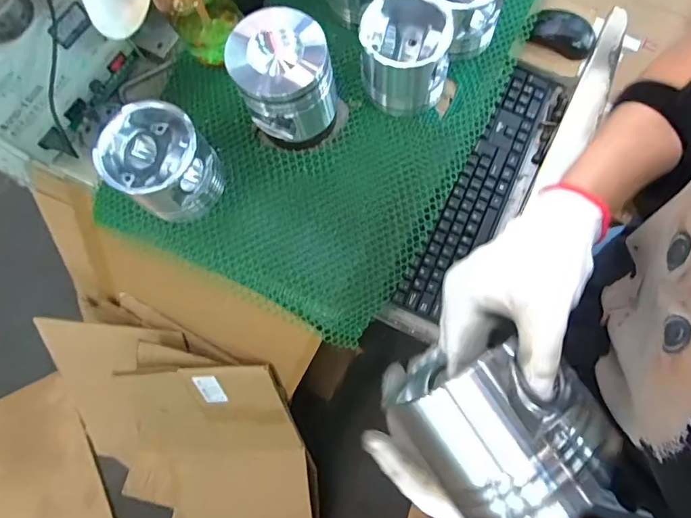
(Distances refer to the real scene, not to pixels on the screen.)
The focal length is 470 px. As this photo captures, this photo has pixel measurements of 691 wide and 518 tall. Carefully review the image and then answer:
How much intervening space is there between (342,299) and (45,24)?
46.3cm

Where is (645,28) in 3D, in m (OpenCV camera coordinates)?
(0.831, -0.639, 1.248)

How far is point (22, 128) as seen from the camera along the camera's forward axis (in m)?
0.628

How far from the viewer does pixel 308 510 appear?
44.30 inches

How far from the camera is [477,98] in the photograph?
65.9cm

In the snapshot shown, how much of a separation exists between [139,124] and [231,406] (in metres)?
0.667

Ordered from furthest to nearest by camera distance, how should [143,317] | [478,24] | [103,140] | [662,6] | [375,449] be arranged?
[662,6], [143,317], [478,24], [103,140], [375,449]

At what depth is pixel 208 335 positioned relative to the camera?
3.377 ft

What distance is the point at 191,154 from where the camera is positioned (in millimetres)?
551

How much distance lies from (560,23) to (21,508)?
160.1 centimetres

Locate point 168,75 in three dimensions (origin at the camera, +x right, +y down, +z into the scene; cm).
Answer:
(-25.5, -26.7, 72.4)

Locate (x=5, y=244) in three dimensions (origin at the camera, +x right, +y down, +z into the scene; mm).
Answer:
(-1163, -47, 1748)

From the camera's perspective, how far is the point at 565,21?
0.701 metres

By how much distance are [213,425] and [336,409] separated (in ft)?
1.054

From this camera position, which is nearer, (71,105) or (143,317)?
(71,105)

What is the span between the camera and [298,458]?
3.574ft

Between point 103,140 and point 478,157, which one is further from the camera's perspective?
point 478,157

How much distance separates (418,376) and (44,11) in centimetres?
58.7

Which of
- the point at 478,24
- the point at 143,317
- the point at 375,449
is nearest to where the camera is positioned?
the point at 375,449

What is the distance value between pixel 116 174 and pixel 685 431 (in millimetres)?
591

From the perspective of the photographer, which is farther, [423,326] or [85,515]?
[85,515]

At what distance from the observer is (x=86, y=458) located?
1.360m

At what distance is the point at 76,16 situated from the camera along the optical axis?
0.625 m
